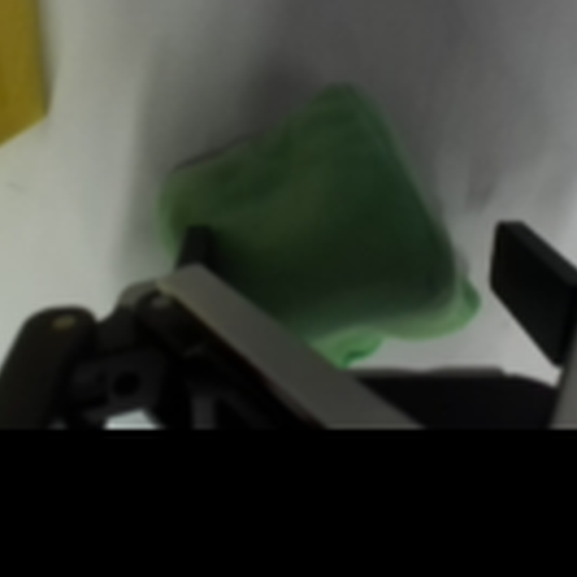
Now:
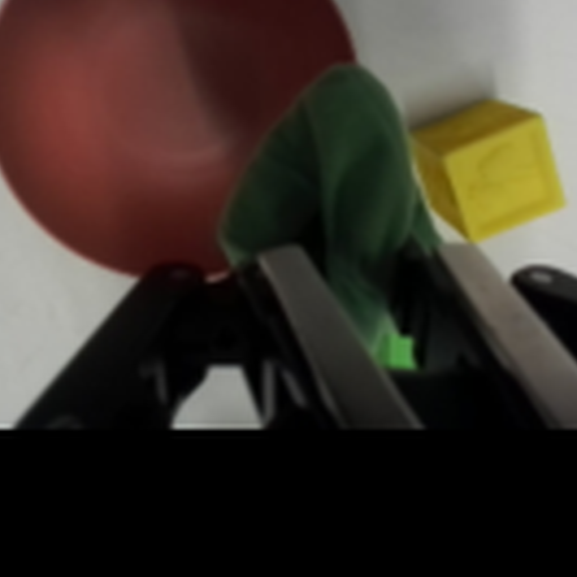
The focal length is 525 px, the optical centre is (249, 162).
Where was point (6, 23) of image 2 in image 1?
out of view
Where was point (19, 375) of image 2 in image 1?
out of view
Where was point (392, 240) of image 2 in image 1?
moved
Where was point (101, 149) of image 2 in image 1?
out of view
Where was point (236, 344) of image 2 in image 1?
on the gripper
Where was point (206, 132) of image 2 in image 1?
out of view
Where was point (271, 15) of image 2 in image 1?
out of view
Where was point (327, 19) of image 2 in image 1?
out of view
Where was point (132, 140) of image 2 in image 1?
out of view
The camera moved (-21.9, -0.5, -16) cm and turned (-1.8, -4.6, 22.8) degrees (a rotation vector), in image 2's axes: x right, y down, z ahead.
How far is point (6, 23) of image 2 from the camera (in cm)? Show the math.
In image 1: out of view, so can't triangulate
Depth ≈ 23.3 cm
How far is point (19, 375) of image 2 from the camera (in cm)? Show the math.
In image 1: out of view, so can't triangulate
Depth ≈ 34.0 cm
